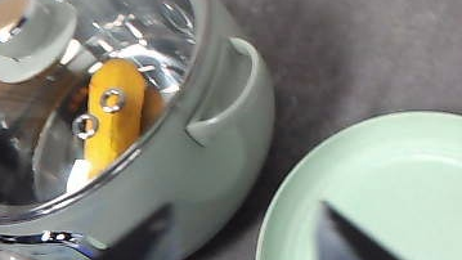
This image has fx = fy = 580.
What forward advance puts the fingertips level with the plate at (452, 193) (inches)? Roughly is fine. Say it as you would aloud.
nine inches
Along the approach direction, how far is the lid at (70, 75) past the fingertips (inches)? Roughly is fine. Say it as you would aloud.
fourteen inches
Must the jaws be moved left so they line up with the plate at (452, 193)? Write 1 for yes and 0 for no.
0
